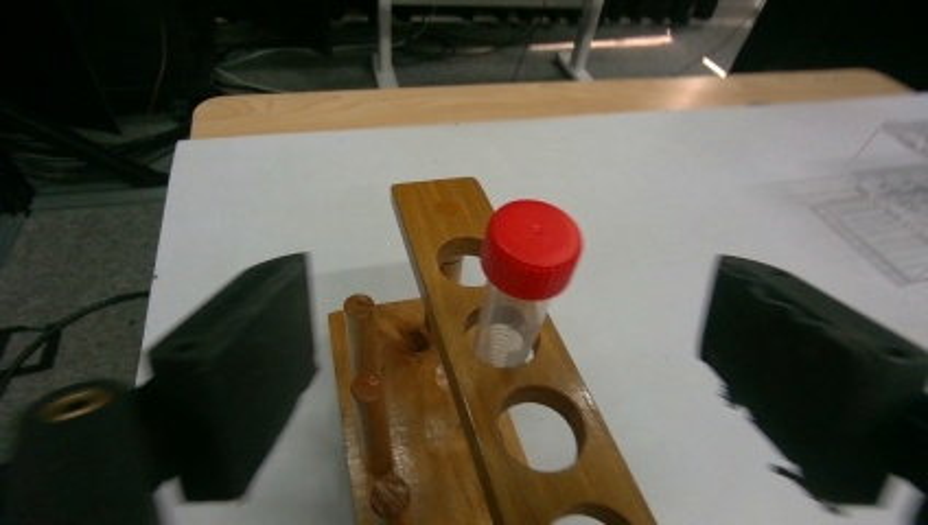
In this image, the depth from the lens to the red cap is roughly 9.7 centimeters.
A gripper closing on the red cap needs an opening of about 1.9 centimeters.
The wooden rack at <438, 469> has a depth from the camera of 17.9 centimeters.
